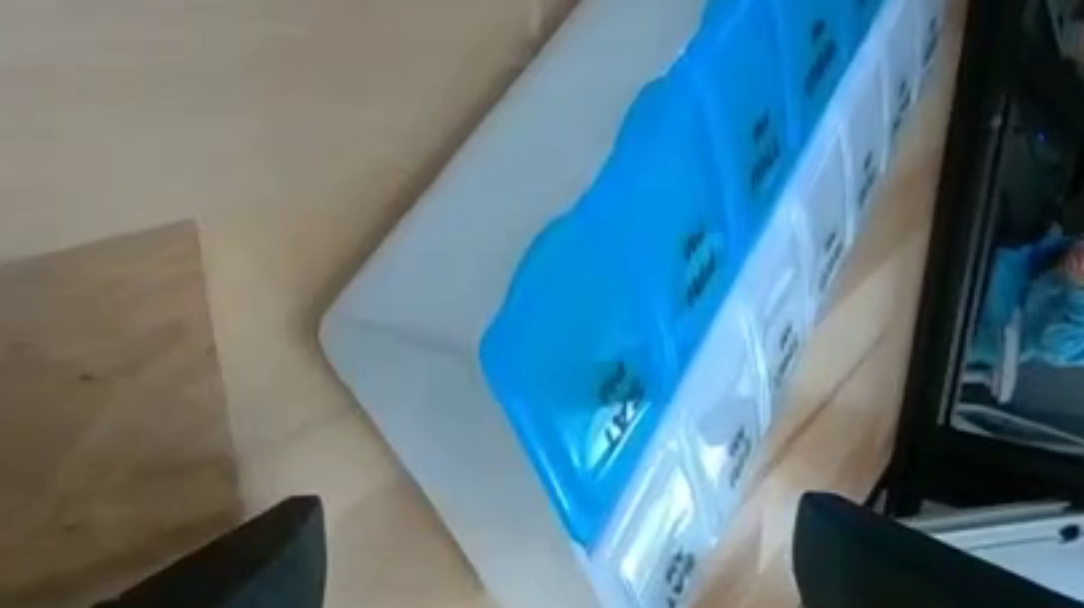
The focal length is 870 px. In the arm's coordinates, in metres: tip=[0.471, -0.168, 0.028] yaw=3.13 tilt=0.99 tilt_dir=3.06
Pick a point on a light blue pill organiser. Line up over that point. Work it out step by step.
Light blue pill organiser: pixel (571, 320)
Where the gripper would land: (487, 503)
Offset right in the picture ≈ 0.010 m
Offset up in the picture ≈ 0.025 m
Picture right, in the arm's axes = (cos(yaw), sin(yaw)) = (cos(3.13), sin(3.13)) = (-1.000, 0.012)
Picture up, in the arm's axes = (-sin(yaw), cos(yaw)) = (-0.012, -1.000)
Move = offset right * picture right + offset up * picture up = 0.010 * (-1.000, 0.012) + 0.025 * (-0.012, -1.000) = (-0.010, -0.025) m
Goal = tip + move = (0.471, -0.168) + (-0.010, -0.025) = (0.461, -0.193) m
Length of the move = sqrt((-0.010)^2 + (-0.025)^2) = 0.027 m
Lined up before the move (within 0.02 m)? 0.027 >= 0.02, so no
